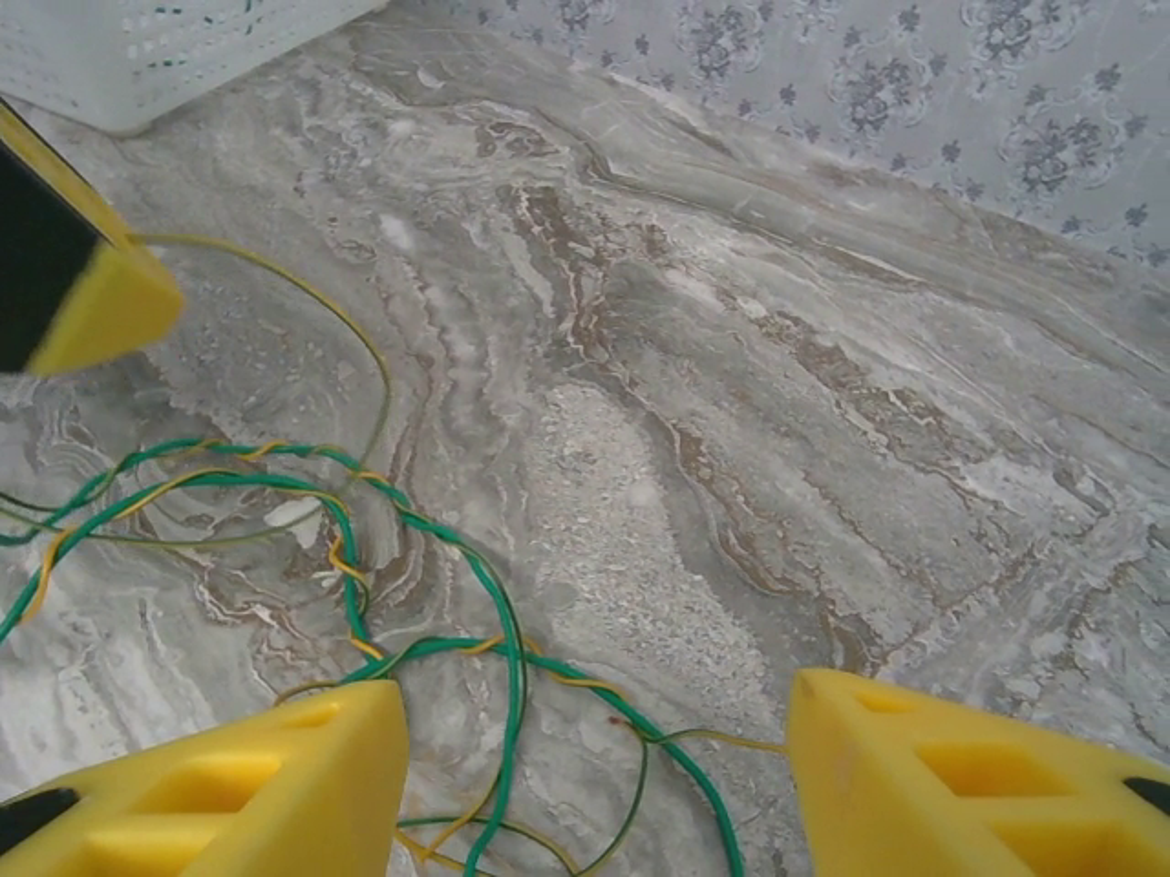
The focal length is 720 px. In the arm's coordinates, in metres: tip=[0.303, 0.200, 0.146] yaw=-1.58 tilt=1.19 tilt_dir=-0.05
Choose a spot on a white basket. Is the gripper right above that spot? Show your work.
White basket: at (112, 64)
Where the gripper would land: below the image
Offset right in the image ≈ -0.234 m
Offset up in the image ≈ 0.350 m
Image right, in the arm's axes = (cos(yaw), sin(yaw)) = (cos(-1.58), sin(-1.58)) = (-0.009, -1.000)
Image up, in the arm's axes = (-sin(yaw), cos(yaw)) = (1.000, -0.009)
Move = offset right × image right + offset up × image up = -0.234 × (-0.009, -1.000) + 0.350 × (1.000, -0.009) = (0.352, 0.231) m
Target = tip + move = (0.303, 0.200) + (0.352, 0.231) = (0.655, 0.431) m
Distance to move = √(0.352² + 0.231²) = 0.421 m
Lined up (within 0.02 m)? 0.421 ≥ 0.02, so no
